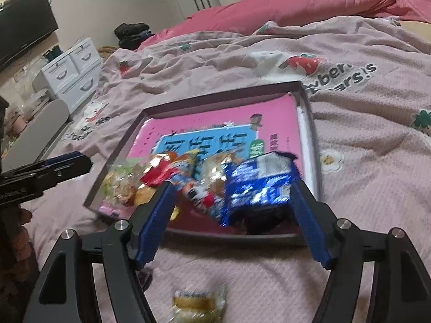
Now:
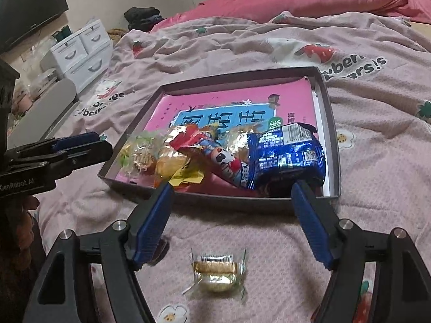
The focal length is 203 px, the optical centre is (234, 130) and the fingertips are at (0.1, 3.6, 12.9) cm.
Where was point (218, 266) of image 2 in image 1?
[196, 301]
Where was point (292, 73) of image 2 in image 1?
[275, 89]
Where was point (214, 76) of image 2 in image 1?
[196, 97]
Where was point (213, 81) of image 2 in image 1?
[195, 102]
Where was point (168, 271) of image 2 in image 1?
[153, 301]
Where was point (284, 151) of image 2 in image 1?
[259, 185]
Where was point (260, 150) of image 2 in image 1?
[233, 185]
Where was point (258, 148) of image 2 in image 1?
[231, 183]
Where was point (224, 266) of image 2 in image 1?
[202, 302]
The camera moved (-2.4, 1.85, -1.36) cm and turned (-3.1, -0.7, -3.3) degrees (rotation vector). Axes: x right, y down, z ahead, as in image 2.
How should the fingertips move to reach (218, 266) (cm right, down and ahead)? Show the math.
Match in image 1: (196, 301)
Lens distortion: too large to triangulate
Depth ≈ 14.0 cm
Right of the camera ≈ -1.3 cm
Down from the camera ≈ 11.2 cm
From the fingertips = (right, down, depth) - fingertips = (-1.3, 11.2, 14.0) - (0.1, 3.6, 12.9) = (-1.4, 7.6, 1.1) cm
Between the fingers? no
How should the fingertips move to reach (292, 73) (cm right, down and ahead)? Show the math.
Match in image 1: (275, 89)
Lens distortion: too large to triangulate
Depth ≈ 31.7 cm
Right of the camera ≈ 9.7 cm
Down from the camera ≈ -9.5 cm
From the fingertips = (right, down, depth) - fingertips = (9.7, -9.5, 31.7) - (0.1, 3.6, 12.9) = (9.6, -13.1, 18.8) cm
Between the fingers? no
